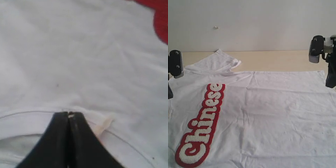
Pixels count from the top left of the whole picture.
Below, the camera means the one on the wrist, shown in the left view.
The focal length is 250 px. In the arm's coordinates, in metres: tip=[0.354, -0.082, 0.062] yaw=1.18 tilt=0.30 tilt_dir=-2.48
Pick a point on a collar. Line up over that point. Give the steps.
Collar: at (6, 126)
Going straight down, the gripper lands at: (95, 84)
Offset right in the picture ≈ -0.077 m
Offset up in the picture ≈ -0.045 m
Picture right, in the arm's axes = (cos(yaw), sin(yaw)) = (cos(1.18), sin(1.18)) = (0.381, 0.925)
Picture up, in the arm's axes = (-sin(yaw), cos(yaw)) = (-0.925, 0.381)
Move = offset right × picture right + offset up × picture up = -0.077 × (0.381, 0.925) + (-0.045) × (-0.925, 0.381) = (0.012, -0.088) m
New position = tip + move = (0.354, -0.082) + (0.012, -0.088) = (0.366, -0.170) m
Distance to move = √(0.012² + (-0.088)²) = 0.089 m
Lined up to begin with (within 0.02 m)? 0.089 ≥ 0.02, so no
